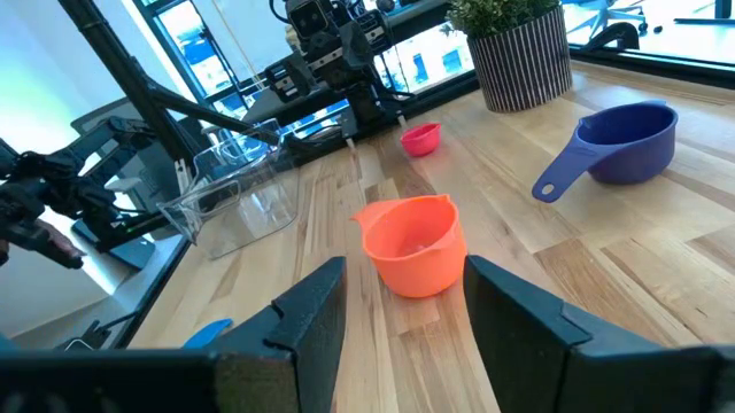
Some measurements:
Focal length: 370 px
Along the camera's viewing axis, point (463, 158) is 49.8 cm out.
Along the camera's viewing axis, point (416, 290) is 30.6 cm out.
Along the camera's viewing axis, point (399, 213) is 35.1 cm out.
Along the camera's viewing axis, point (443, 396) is 23.7 cm out.
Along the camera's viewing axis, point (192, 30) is 322.3 cm out.
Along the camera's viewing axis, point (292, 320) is 6.6 cm out.
